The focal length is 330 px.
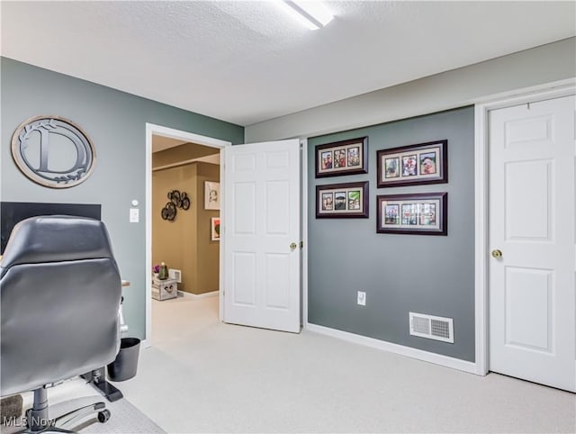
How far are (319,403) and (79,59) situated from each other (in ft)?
9.49

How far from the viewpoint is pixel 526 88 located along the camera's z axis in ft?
7.61

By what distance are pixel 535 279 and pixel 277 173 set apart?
2440 millimetres

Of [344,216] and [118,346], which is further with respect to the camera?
[344,216]

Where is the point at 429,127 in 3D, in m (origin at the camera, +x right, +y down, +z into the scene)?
(1.20, -0.76, 2.84)

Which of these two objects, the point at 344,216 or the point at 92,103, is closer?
the point at 92,103

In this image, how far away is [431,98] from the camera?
2727 mm

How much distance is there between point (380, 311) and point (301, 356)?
2.74ft

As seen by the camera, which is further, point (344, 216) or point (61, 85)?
point (344, 216)

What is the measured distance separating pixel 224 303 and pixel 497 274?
9.07 feet

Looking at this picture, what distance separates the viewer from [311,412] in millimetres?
2064

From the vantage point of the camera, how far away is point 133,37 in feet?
6.91

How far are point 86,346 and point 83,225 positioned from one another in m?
0.57

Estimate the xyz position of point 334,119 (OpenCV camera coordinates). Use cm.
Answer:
(46, -97, 332)

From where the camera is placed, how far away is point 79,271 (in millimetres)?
1545

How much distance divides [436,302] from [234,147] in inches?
104

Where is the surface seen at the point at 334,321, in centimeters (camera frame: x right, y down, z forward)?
(48, 108, 346)

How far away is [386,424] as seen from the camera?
1944mm

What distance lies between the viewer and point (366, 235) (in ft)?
10.6

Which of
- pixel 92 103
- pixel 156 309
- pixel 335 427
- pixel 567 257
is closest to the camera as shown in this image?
pixel 335 427

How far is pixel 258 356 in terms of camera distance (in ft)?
9.59

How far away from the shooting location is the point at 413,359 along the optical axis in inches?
113

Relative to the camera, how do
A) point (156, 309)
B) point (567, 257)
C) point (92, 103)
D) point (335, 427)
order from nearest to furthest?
point (335, 427), point (567, 257), point (92, 103), point (156, 309)
